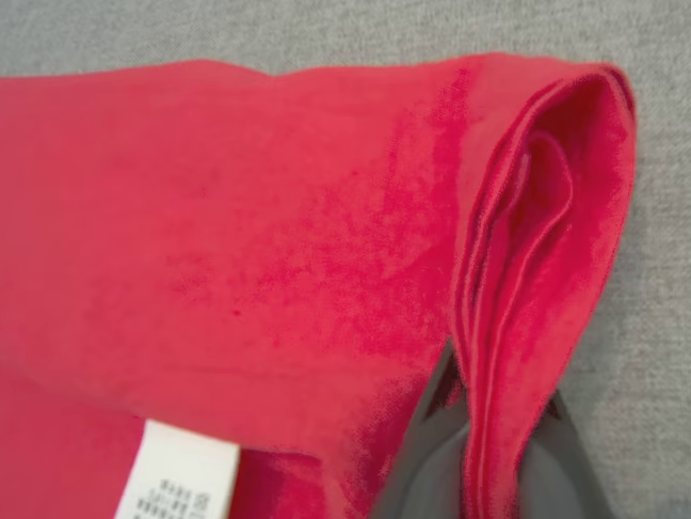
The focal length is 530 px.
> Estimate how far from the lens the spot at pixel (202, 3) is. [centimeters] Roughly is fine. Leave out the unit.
18
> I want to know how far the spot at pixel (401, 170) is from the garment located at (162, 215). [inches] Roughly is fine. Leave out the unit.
2
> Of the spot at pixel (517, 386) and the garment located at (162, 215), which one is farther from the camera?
garment located at (162, 215)
